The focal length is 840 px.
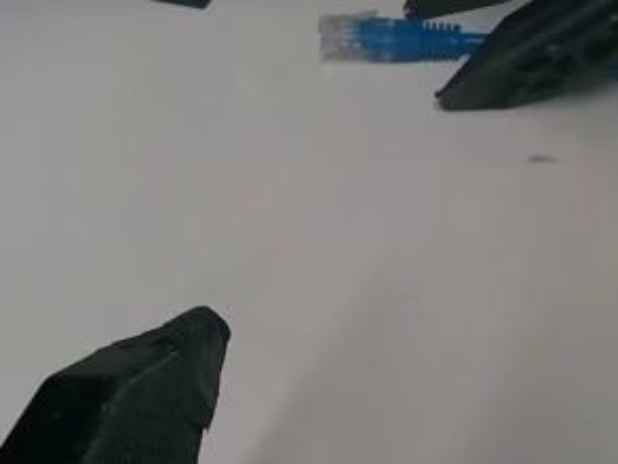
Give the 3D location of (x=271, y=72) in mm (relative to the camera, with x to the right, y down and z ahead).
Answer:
(-10, -46, 250)

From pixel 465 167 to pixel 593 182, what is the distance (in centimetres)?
3.3

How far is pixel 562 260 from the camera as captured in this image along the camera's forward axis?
18.9 centimetres

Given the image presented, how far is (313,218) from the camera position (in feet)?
0.69

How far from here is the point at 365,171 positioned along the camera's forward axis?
21.6 centimetres

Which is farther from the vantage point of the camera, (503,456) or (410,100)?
(410,100)

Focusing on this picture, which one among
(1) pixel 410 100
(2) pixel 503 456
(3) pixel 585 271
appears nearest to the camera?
(2) pixel 503 456

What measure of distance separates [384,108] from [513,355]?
85mm

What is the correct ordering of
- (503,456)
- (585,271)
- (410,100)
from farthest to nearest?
1. (410,100)
2. (585,271)
3. (503,456)

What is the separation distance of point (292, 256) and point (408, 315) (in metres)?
0.03

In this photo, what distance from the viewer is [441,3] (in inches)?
9.68

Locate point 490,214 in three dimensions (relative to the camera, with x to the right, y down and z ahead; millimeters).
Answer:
(44, -4, 201)

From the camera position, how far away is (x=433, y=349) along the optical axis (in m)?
0.18

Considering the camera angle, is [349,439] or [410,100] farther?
[410,100]

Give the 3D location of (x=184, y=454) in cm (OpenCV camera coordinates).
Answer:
(-1.3, 2.4, 9.1)

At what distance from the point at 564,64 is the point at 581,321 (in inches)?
2.72

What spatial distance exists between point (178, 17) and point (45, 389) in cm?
21.4

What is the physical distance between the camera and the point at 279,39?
260 millimetres

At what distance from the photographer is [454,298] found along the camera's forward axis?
0.19 metres

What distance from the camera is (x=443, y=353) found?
7.03 inches

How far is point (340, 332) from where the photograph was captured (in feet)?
0.61
